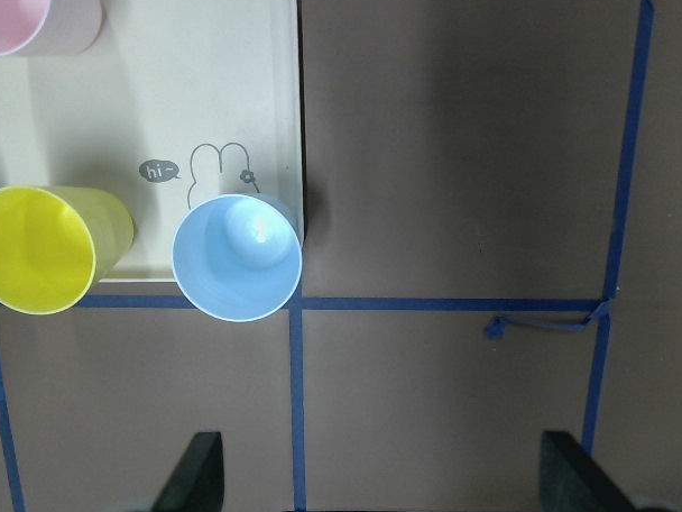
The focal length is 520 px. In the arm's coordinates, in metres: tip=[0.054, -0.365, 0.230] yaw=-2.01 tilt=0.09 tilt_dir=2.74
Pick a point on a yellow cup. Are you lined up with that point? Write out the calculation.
Yellow cup: at (55, 240)
Where the gripper would land: (363, 266)
Gap right in the picture ≈ -0.213 m
Gap up in the picture ≈ 0.030 m
Picture right, in the arm's axes = (cos(yaw), sin(yaw)) = (cos(-2.01), sin(-2.01)) = (-0.425, -0.905)
Picture up, in the arm's axes = (-sin(yaw), cos(yaw)) = (0.905, -0.425)
Move = gap right * picture right + gap up * picture up = -0.213 * (-0.425, -0.905) + 0.030 * (0.905, -0.425) = (0.118, 0.180) m
New position = tip + move = (0.054, -0.365) + (0.118, 0.180) = (0.172, -0.185) m
Length of the move = sqrt(0.118^2 + 0.180^2) = 0.215 m
Lined up (within 0.02 m)? 0.215 >= 0.02, so no
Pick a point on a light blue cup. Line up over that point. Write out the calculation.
Light blue cup: at (237, 258)
Where the gripper would land: (363, 266)
Gap right in the picture ≈ -0.092 m
Gap up in the picture ≈ 0.011 m
Picture right, in the arm's axes = (cos(yaw), sin(yaw)) = (cos(-2.01), sin(-2.01)) = (-0.425, -0.905)
Picture up, in the arm's axes = (-sin(yaw), cos(yaw)) = (0.905, -0.425)
Move = gap right * picture right + gap up * picture up = -0.092 * (-0.425, -0.905) + 0.011 * (0.905, -0.425) = (0.049, 0.079) m
New position = tip + move = (0.054, -0.365) + (0.049, 0.079) = (0.103, -0.286) m
Length of the move = sqrt(0.049^2 + 0.079^2) = 0.093 m
Lined up to begin with (within 0.02 m)? 0.093 >= 0.02, so no
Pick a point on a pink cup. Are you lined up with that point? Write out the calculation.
Pink cup: at (45, 28)
Where the gripper would land: (363, 266)
Gap right in the picture ≈ -0.169 m
Gap up in the picture ≈ 0.155 m
Picture right, in the arm's axes = (cos(yaw), sin(yaw)) = (cos(-2.01), sin(-2.01)) = (-0.425, -0.905)
Picture up, in the arm's axes = (-sin(yaw), cos(yaw)) = (0.905, -0.425)
Move = gap right * picture right + gap up * picture up = -0.169 * (-0.425, -0.905) + 0.155 * (0.905, -0.425) = (0.212, 0.087) m
New position = tip + move = (0.054, -0.365) + (0.212, 0.087) = (0.266, -0.278) m
Length of the move = sqrt(0.212^2 + 0.087^2) = 0.229 m
Lined up (within 0.02 m)? 0.229 >= 0.02, so no
